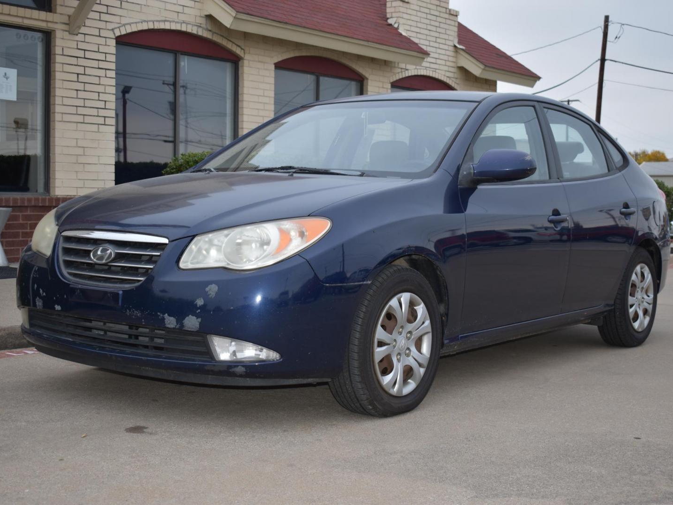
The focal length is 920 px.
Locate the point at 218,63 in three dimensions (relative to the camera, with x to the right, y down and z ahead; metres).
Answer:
(-1.69, -2.70, 13.21)

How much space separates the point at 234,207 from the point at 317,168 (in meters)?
1.00

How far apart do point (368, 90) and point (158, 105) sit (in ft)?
13.9

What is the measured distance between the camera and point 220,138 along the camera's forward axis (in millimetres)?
13433

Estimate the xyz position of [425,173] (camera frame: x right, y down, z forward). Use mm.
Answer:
(486, -435, 5065)

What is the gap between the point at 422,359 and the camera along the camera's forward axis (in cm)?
482

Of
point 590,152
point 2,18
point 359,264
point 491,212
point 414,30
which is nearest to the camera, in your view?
point 359,264

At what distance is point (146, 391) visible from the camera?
17.2 ft

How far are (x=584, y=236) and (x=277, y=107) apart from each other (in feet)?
28.6

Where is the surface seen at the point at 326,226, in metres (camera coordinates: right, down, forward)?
(-0.04, -0.12, 4.33)

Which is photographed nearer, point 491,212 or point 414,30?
point 491,212

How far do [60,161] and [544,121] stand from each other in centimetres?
689

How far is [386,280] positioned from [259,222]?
0.71 m

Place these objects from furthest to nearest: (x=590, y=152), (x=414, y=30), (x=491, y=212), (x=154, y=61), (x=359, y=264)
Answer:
1. (x=414, y=30)
2. (x=154, y=61)
3. (x=590, y=152)
4. (x=491, y=212)
5. (x=359, y=264)

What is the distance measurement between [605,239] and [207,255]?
3196mm

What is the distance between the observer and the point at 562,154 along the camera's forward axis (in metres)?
6.20

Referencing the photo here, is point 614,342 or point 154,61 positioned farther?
point 154,61

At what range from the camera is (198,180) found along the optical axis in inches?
205

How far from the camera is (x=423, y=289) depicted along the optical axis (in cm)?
476

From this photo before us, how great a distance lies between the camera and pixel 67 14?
11046 millimetres

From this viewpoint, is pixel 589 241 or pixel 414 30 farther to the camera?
pixel 414 30

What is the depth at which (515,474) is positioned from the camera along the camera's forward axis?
3834 mm

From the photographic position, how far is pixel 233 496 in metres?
3.49
